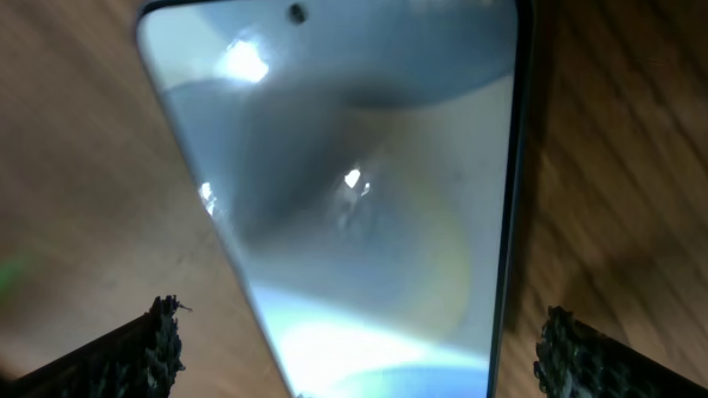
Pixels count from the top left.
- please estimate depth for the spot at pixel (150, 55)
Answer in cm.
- 8.1 centimetres.
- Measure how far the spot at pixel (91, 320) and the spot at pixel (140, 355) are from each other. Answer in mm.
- 132 millimetres.
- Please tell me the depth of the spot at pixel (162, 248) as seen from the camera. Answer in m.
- 0.134 metres.
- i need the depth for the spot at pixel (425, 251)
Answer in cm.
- 9.0 centimetres.
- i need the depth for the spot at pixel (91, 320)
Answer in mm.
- 185 millimetres.
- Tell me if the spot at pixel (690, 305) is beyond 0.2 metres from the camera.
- No.
